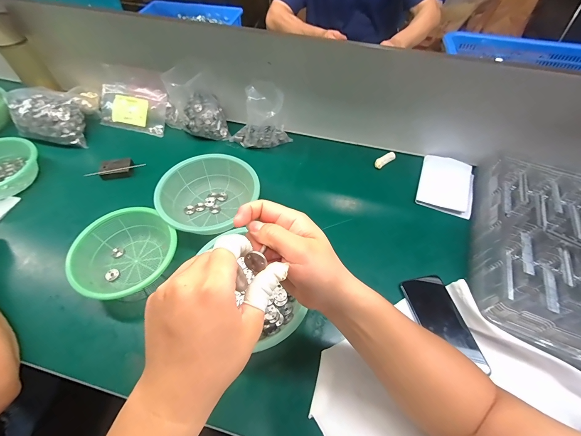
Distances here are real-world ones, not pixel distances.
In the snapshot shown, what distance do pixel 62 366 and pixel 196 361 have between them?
35.5cm

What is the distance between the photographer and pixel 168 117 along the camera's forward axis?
0.69 meters

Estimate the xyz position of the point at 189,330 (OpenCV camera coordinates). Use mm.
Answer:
(-69, 76, 183)

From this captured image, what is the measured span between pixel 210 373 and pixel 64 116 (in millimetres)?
731

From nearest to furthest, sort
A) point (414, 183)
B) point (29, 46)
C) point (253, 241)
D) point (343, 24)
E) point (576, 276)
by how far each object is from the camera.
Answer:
point (253, 241)
point (576, 276)
point (414, 183)
point (29, 46)
point (343, 24)

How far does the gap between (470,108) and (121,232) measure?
746 millimetres

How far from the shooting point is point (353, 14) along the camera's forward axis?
1.07 meters

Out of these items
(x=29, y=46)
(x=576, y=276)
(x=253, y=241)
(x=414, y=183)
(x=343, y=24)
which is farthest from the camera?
(x=343, y=24)

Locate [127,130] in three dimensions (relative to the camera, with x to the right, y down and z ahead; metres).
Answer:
(-0.426, -0.229, 0.703)

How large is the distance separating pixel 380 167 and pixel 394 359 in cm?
44.1

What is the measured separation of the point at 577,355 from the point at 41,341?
767mm

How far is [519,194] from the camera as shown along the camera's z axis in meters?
0.53

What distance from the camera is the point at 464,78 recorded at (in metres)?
0.54

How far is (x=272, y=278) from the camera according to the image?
0.765ft

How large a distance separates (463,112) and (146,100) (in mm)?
747

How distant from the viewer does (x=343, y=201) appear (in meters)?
0.58

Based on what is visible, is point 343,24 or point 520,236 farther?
point 343,24

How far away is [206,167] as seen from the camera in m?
0.57

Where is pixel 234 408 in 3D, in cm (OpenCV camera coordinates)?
(-7.4, 25.2, 35.6)

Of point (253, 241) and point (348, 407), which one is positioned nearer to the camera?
point (253, 241)

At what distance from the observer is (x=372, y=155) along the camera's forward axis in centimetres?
64.8

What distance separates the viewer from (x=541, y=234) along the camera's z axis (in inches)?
18.09

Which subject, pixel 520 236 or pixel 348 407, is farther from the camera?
pixel 520 236
